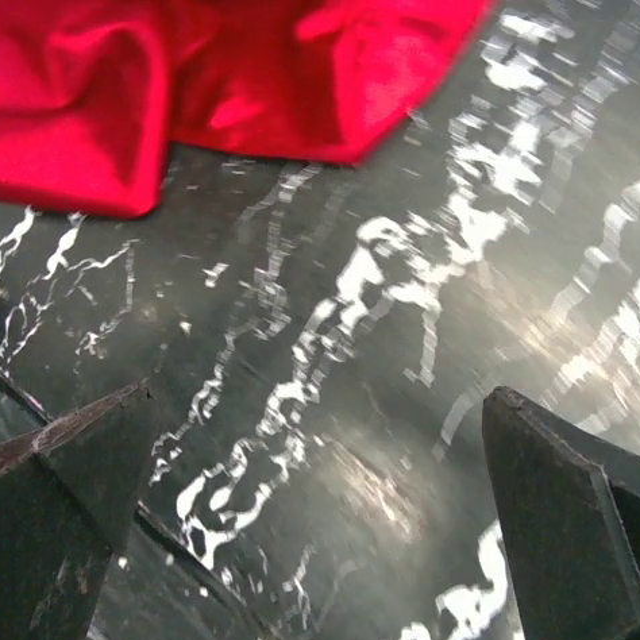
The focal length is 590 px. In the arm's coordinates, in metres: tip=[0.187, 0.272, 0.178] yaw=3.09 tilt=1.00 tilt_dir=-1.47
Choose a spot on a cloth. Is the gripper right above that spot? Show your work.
Cloth: pixel (47, 91)
Going straight down, the gripper lands at: (398, 397)
Error right in the picture ≈ -0.184 m
Error up in the picture ≈ 0.169 m
Picture right, in the arm's axes = (cos(yaw), sin(yaw)) = (cos(3.09), sin(3.09)) = (-0.999, 0.052)
Picture up, in the arm's axes = (-sin(yaw), cos(yaw)) = (-0.052, -0.999)
Move = error right × picture right + error up × picture up = -0.184 × (-0.999, 0.052) + 0.169 × (-0.052, -0.999) = (0.175, -0.178) m
New position = tip + move = (0.187, 0.272) + (0.175, -0.178) = (0.362, 0.094) m
Distance to move = √(0.175² + (-0.178)²) = 0.250 m
Lined up (within 0.02 m)? 0.250 ≥ 0.02, so no
